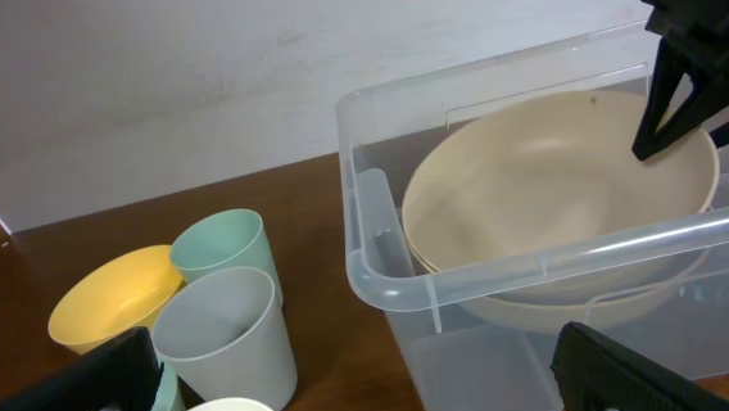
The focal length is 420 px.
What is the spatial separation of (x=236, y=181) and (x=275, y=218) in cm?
15.2

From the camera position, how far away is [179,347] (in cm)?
25.4

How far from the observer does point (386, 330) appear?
1.050ft

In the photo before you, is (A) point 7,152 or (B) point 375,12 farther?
(A) point 7,152

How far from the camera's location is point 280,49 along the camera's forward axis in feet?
1.78

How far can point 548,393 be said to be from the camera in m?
0.23

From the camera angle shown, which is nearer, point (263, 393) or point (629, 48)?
point (263, 393)

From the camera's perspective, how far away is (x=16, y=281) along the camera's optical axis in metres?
0.52

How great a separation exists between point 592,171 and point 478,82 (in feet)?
0.41

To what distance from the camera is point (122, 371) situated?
0.268ft

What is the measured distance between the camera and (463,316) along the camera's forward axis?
0.609ft

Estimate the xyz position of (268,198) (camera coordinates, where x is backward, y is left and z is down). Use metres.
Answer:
(-0.547, 0.126, -0.009)

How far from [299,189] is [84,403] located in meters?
0.49

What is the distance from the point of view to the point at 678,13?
0.793ft

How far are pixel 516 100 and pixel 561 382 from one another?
33.9cm

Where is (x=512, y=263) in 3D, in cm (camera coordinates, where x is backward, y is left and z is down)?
(-17.2, -6.1, 2.4)

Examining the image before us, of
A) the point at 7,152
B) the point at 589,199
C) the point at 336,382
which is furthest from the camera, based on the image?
the point at 7,152

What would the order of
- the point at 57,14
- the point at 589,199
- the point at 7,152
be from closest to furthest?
the point at 589,199, the point at 57,14, the point at 7,152

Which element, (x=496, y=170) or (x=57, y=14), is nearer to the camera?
(x=496, y=170)

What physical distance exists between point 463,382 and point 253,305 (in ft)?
0.49

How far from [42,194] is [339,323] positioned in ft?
1.85

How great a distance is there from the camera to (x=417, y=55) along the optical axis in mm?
560

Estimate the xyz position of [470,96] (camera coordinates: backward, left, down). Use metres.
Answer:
(-0.384, -0.098, -0.100)
